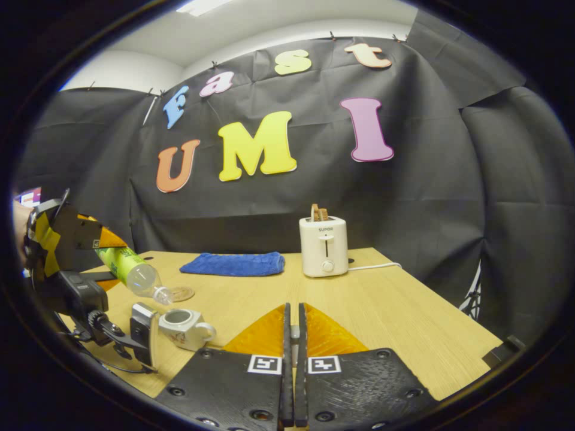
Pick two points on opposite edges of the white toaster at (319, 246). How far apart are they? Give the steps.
Actual size ≈ 12.1 cm
Edge pixels: (301, 248), (346, 245)
Apparent size = √((346 − 301)² + (248 − 245)²) = 45 px
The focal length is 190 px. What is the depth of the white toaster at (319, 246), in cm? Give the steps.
Depth = focal length × actual size / apparent size = 190 × 12.1 / 45 = 51.1 cm
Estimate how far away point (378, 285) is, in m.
0.39
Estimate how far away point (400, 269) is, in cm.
46.3
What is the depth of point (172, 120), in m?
0.87
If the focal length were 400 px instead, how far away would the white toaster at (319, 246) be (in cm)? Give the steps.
Depth = focal length × actual size / apparent size = 400 × 12.1 / 45 = 107.6 cm
